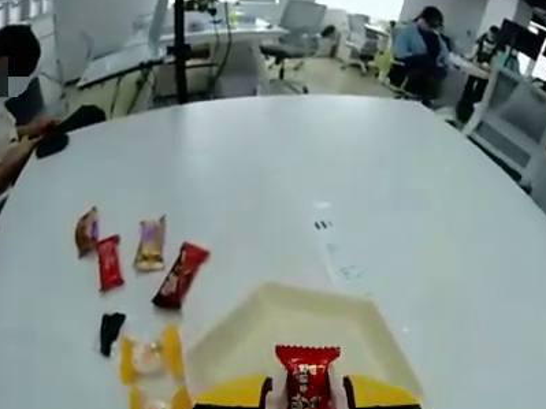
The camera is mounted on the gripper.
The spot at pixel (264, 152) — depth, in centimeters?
About 53.1 cm.

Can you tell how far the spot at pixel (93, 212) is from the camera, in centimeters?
About 37.3 cm.

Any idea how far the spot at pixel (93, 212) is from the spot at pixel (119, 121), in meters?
0.366 m or so.

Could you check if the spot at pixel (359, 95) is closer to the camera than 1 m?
No

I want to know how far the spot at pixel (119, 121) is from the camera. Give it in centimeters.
Estimated at 63.8 cm.

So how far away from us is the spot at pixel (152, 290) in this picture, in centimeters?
That's 30.6 cm.

